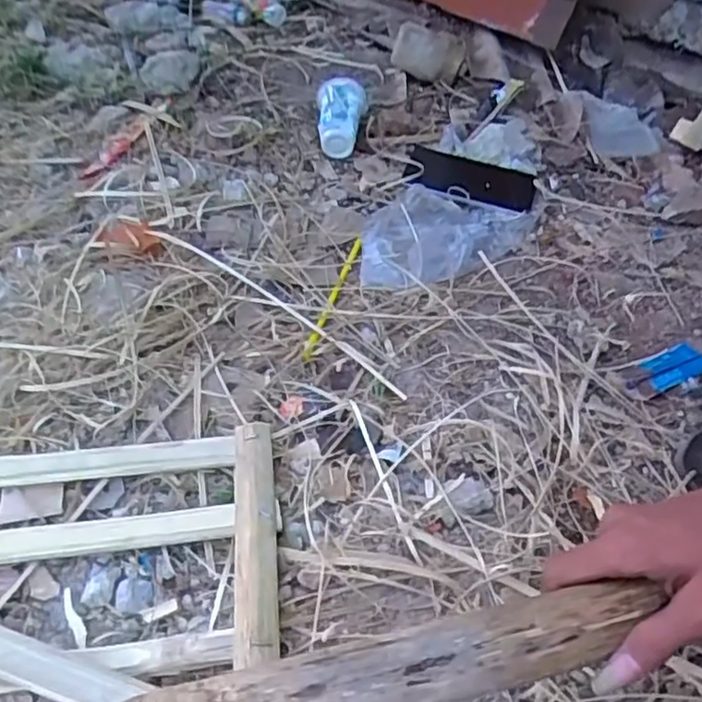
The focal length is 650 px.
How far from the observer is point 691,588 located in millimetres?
331

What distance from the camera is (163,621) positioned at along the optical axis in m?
0.434

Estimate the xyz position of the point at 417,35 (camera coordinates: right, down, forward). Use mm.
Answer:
(101, -483, 995)

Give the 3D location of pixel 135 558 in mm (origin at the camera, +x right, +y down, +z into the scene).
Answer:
(-152, 146, 459)

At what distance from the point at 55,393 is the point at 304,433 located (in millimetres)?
210

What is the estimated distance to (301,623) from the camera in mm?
436

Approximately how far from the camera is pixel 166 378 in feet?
1.867

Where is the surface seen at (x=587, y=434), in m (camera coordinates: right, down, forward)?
(0.199, 0.071, 0.549)

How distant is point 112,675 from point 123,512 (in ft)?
0.415

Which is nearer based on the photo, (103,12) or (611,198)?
(611,198)

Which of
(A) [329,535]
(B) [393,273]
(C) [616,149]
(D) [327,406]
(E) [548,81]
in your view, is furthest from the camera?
(E) [548,81]

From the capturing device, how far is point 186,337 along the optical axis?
612mm

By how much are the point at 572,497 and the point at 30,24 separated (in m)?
1.076

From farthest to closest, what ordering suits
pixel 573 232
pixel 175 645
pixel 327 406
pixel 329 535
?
pixel 573 232 > pixel 327 406 > pixel 329 535 > pixel 175 645

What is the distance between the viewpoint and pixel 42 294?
0.644 metres

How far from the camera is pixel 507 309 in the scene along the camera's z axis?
2.168 ft

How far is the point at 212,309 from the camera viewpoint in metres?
0.646

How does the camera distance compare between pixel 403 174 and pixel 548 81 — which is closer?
pixel 403 174

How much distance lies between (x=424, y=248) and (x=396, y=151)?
0.208 m

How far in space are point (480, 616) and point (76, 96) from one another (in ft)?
2.829

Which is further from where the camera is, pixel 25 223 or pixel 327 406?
pixel 25 223

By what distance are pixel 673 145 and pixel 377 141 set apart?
16.50 inches

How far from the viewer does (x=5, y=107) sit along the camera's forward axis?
2.895ft
